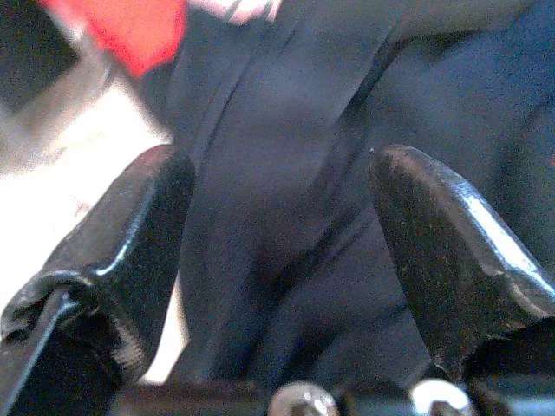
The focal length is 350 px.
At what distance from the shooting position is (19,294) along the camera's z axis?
0.055m

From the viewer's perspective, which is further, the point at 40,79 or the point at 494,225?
the point at 40,79

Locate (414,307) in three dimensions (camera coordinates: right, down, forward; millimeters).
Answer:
(30, 23, 76)

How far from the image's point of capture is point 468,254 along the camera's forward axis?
6.1 centimetres

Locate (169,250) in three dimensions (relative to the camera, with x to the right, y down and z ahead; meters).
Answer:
(-0.023, 0.010, 0.076)

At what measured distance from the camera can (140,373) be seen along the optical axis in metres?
0.066

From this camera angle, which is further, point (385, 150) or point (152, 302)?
point (385, 150)

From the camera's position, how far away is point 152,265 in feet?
0.222

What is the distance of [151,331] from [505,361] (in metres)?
0.062

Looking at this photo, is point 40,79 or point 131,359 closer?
point 131,359

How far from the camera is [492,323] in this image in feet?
0.188

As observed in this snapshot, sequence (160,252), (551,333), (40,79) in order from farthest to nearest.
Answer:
(40,79) → (160,252) → (551,333)

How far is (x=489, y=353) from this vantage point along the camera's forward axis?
59 mm

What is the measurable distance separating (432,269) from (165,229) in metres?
0.055

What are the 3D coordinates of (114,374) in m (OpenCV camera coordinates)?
(-0.029, 0.031, 0.063)

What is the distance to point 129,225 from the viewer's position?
62 millimetres

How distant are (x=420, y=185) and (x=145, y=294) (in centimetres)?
5.9

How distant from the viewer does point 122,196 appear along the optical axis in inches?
2.67

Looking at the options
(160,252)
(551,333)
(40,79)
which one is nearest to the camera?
(551,333)

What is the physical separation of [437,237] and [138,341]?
2.35 inches

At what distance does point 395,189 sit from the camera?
0.279 feet

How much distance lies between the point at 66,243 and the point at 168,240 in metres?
0.020
